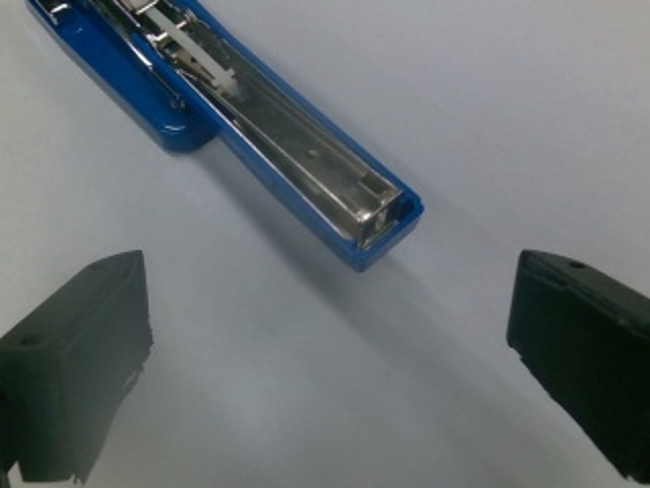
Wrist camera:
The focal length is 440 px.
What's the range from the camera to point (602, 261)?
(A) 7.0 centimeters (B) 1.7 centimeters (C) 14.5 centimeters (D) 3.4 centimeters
(C)
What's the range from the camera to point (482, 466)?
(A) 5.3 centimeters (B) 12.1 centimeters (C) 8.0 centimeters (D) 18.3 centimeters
(B)
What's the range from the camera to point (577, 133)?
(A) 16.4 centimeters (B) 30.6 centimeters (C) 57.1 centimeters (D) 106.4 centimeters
(A)
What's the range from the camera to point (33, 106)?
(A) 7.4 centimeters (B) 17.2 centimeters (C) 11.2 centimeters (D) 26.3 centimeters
(B)
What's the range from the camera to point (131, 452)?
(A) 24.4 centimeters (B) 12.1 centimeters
(B)
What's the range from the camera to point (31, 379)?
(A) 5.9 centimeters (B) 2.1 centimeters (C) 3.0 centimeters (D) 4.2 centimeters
(A)
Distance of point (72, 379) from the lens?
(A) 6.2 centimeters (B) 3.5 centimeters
(A)
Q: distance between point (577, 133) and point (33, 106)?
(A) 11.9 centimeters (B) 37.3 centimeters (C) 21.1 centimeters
(C)
